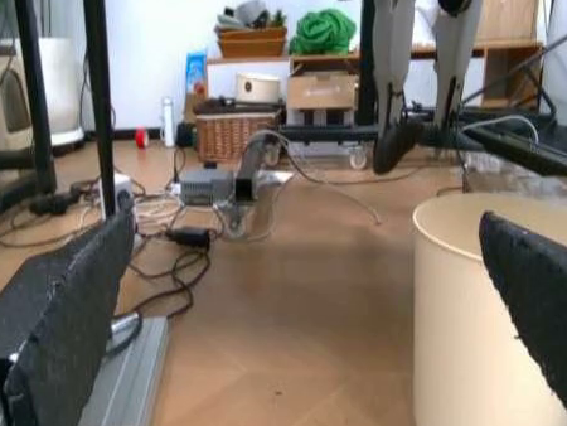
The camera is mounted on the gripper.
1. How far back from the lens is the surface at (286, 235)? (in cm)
The camera sees the surface at (286, 235) at a depth of 127.9 cm.
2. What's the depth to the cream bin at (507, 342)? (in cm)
In this image, the depth of the cream bin at (507, 342) is roughly 44.3 cm.
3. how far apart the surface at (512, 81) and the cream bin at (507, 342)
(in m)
The distance separating the surface at (512, 81) and the cream bin at (507, 342) is roughly 2.248 m.
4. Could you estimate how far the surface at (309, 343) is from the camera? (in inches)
In this image, the depth of the surface at (309, 343) is roughly 31.8 in.
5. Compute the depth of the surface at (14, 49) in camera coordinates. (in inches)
Measured from the camera, the surface at (14, 49) is 79.6 in away.
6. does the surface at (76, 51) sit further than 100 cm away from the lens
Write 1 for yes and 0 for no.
1
